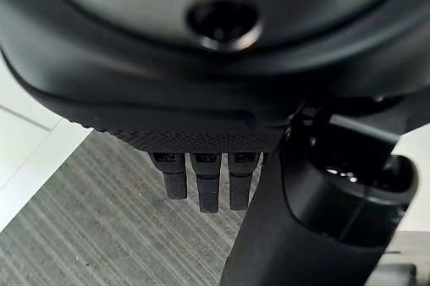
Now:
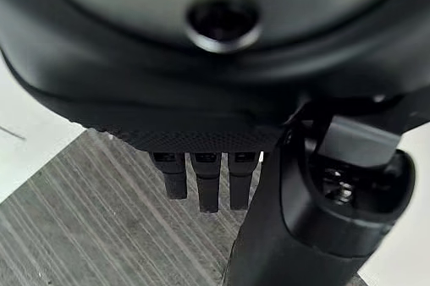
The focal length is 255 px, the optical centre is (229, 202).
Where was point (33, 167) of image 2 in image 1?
[60, 160]
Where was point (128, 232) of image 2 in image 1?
[154, 211]
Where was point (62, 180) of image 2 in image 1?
[87, 168]
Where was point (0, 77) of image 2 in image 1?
hidden
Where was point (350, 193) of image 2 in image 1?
on the gripper
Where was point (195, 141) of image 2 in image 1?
on the gripper
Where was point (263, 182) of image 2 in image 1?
on the gripper
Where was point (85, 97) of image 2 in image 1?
on the gripper
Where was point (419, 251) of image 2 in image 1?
out of view
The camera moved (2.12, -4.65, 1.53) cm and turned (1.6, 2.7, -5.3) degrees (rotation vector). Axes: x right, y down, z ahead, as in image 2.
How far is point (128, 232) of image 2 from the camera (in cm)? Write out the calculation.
Match in image 1: (154, 211)
Lens distortion: small
Without the rotation = (154, 211) rotated by (-1.6, -2.7, 5.3) degrees = (140, 211)
Shift in y = 211 - 232 = -21 px
Pixels from centre = 211 - 202 = 9 px
Depth = (focal length × move down - pixels from centre × move ahead) / shift = (255 × (-4.65) - 9 × 1.53) / (-21) = (-1185.75 - 13.77) / (-21) = -1199.52 / (-21) = 57.1 cm
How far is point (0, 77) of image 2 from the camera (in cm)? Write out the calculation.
Match in image 1: hidden, so can't triangulate
Depth ≈ 41.6 cm
